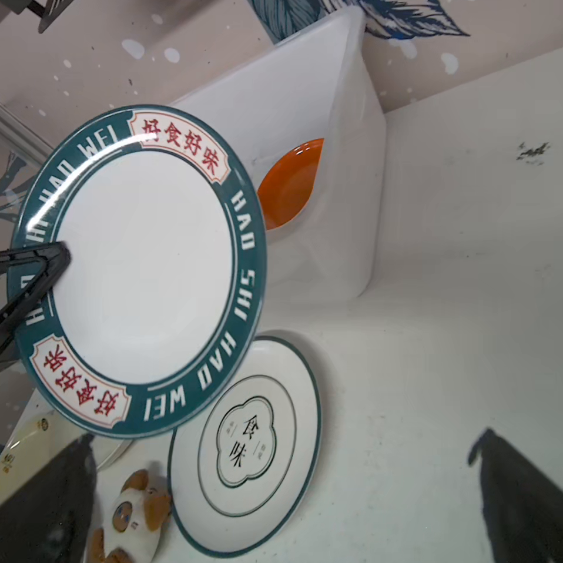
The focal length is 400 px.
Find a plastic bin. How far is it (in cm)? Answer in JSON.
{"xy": [300, 95], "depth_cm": 55.0}
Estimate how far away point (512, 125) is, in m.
0.42
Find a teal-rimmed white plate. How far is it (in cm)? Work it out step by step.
Pixel: (135, 337)
Edge pixels: (133, 106), (147, 435)
Apparent size = √((147 - 133)² + (435 - 106)²) = 329 px
Real size ≈ 17.8 cm
Distance from the camera = focal length · real size / apparent size = 400 · 17.8 / 329 = 21.6 cm
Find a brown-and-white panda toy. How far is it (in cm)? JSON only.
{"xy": [123, 543], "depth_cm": 35.7}
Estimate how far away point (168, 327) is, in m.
0.23
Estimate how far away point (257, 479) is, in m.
0.36
